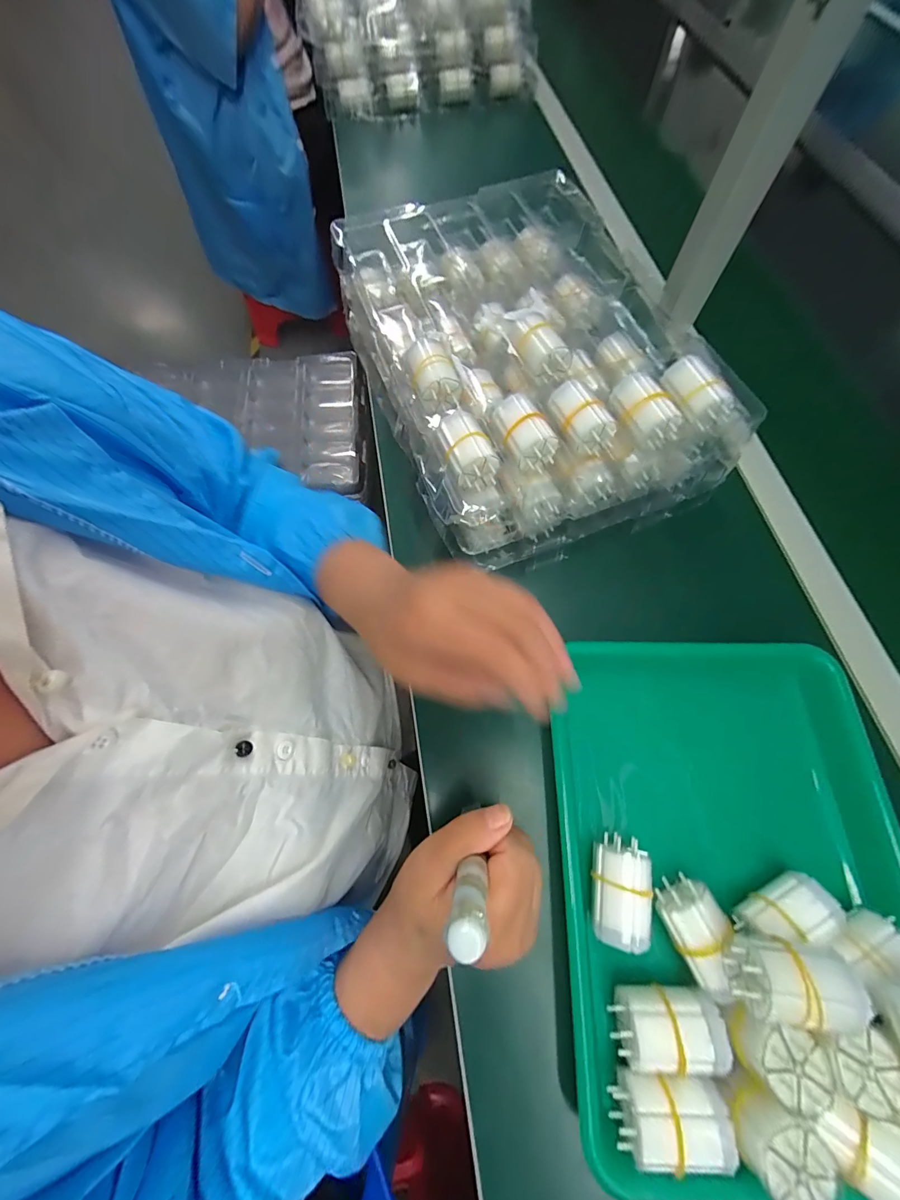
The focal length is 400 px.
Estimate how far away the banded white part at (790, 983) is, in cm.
24.0
